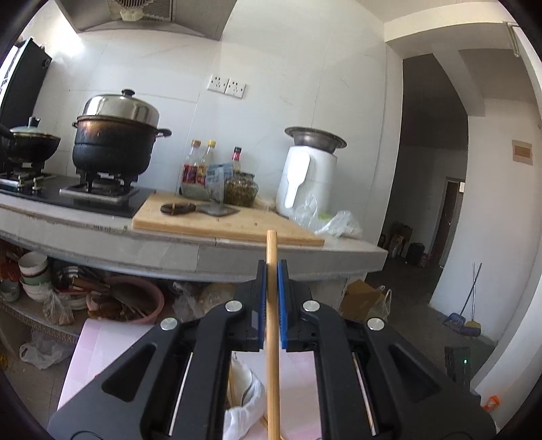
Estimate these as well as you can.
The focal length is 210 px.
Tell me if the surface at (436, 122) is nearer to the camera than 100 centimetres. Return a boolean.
False
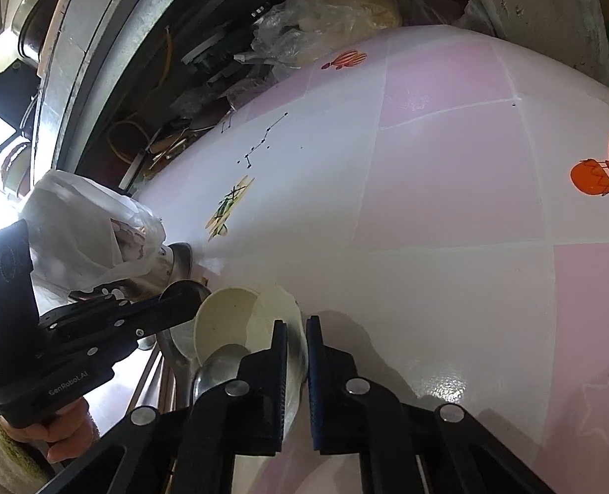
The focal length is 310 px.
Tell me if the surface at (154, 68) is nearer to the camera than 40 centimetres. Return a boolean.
False
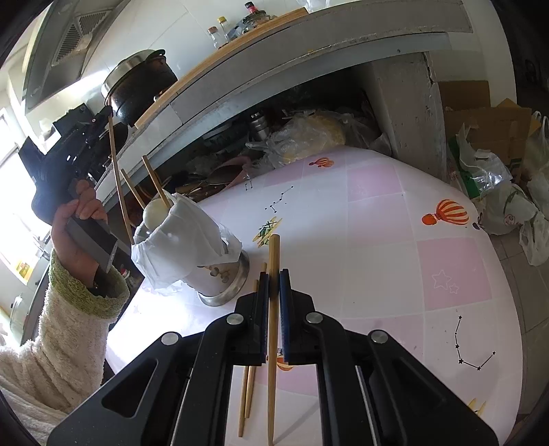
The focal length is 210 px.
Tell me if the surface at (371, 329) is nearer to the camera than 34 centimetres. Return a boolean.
True
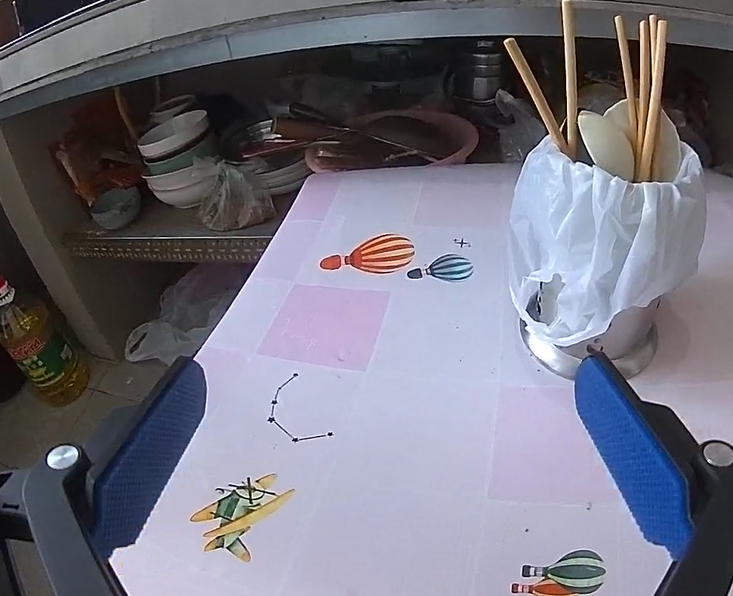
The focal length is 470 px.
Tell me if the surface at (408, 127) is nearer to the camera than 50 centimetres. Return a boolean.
False
